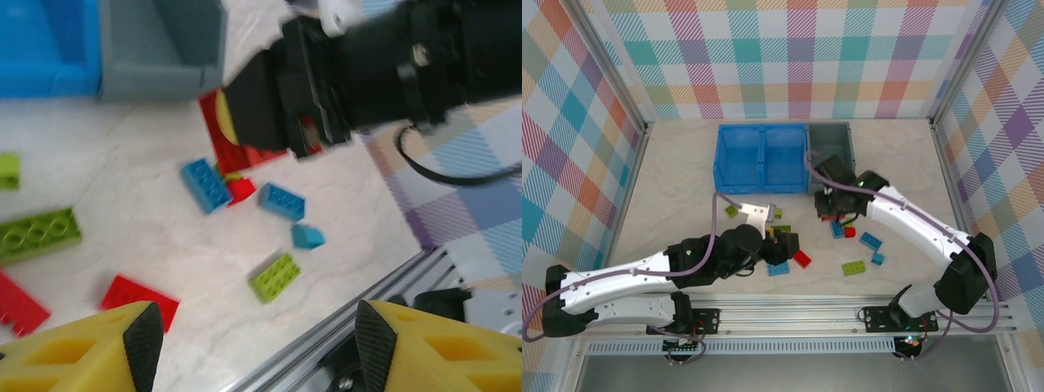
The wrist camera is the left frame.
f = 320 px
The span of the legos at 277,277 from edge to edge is 3.1 centimeters.
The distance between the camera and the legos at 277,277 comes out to 38.1 centimeters.
